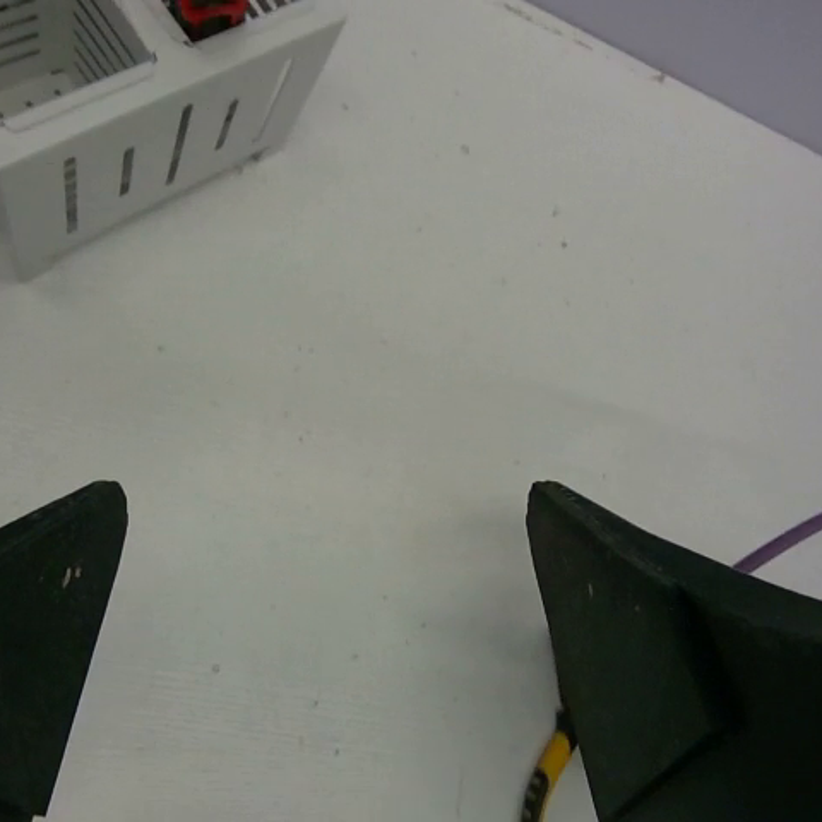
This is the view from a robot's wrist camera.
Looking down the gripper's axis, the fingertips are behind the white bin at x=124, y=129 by 20.6 cm.
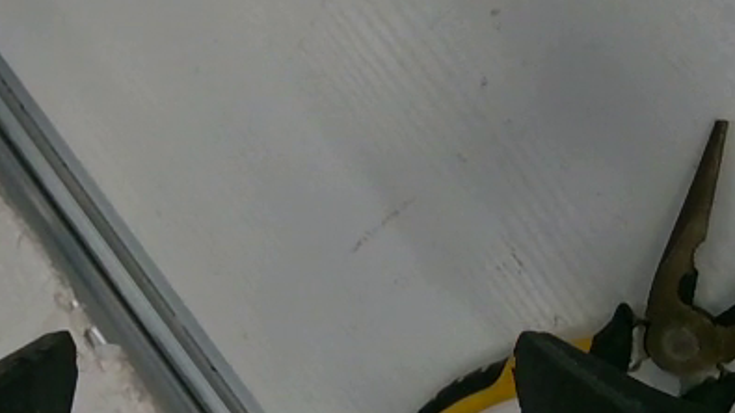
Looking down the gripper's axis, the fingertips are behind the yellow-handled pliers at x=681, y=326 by 2.9 cm.
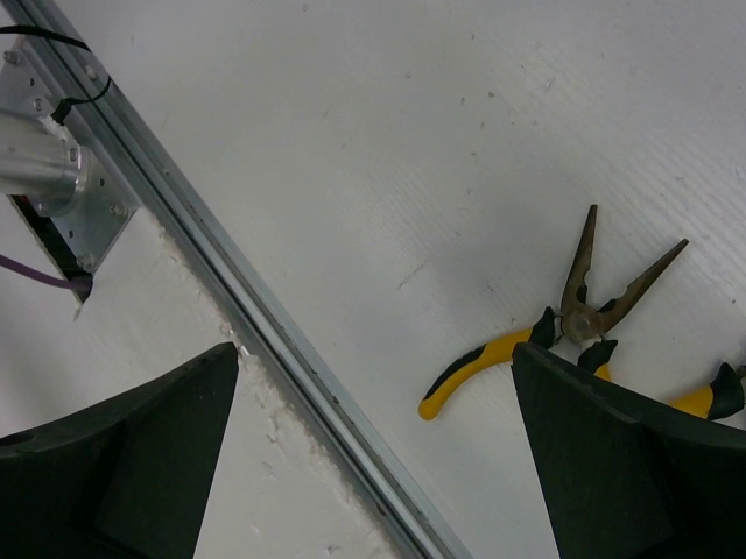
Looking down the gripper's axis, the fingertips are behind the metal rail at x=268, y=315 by 11.6 cm.
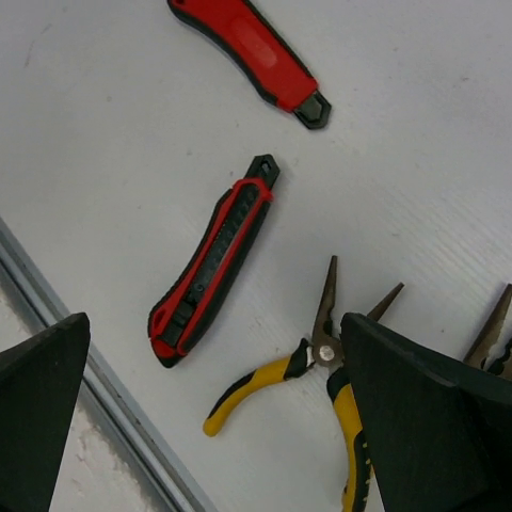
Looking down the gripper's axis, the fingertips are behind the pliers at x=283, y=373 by 4.0 cm.
